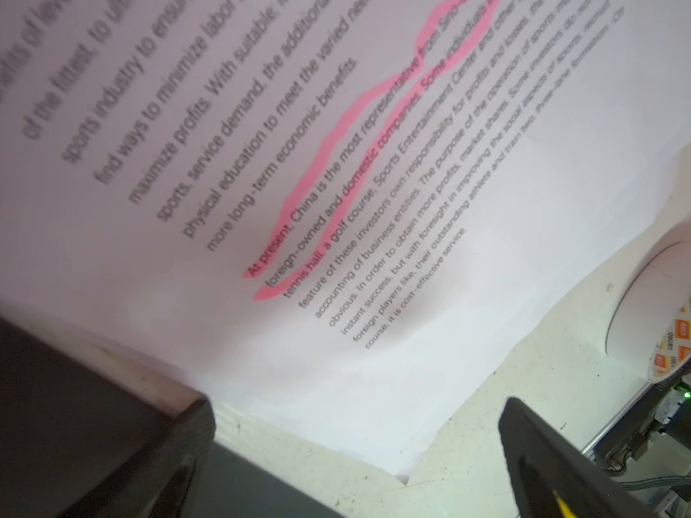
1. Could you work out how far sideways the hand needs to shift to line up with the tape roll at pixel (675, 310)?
Right 194 mm.
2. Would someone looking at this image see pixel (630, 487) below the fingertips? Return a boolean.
True.
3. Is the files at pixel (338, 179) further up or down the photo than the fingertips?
Up.
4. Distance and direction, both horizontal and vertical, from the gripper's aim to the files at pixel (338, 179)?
Left 3 mm; up 68 mm.
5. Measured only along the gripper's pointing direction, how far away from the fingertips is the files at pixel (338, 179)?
Approximately 23 mm.
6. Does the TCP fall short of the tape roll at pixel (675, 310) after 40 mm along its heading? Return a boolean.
True
